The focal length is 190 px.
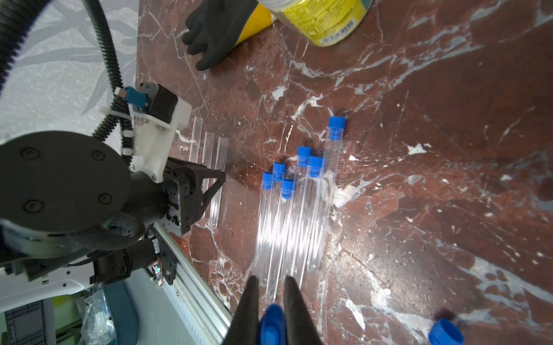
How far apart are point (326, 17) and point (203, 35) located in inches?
8.12

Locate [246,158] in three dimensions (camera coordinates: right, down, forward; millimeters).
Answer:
(-34, -20, 285)

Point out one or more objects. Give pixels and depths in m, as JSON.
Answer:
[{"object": "capped tubes", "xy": [299, 215], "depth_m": 0.228}]

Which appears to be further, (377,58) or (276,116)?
(276,116)

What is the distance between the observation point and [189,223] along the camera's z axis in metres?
0.226

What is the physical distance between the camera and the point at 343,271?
0.202 meters

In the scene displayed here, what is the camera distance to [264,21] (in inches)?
9.44

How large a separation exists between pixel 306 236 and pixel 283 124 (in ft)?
0.418

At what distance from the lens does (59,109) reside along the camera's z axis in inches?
20.52

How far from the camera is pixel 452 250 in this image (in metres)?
0.148

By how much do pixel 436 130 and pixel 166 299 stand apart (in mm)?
616

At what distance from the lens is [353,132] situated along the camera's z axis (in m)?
0.189

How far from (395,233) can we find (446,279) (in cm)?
4.4

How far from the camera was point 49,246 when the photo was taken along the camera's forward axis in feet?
0.345

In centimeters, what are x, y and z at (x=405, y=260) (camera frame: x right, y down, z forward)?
(11.7, 7.0, 16.7)

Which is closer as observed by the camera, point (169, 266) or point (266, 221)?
point (266, 221)

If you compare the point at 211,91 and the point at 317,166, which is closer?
the point at 317,166

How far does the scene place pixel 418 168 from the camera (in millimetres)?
158
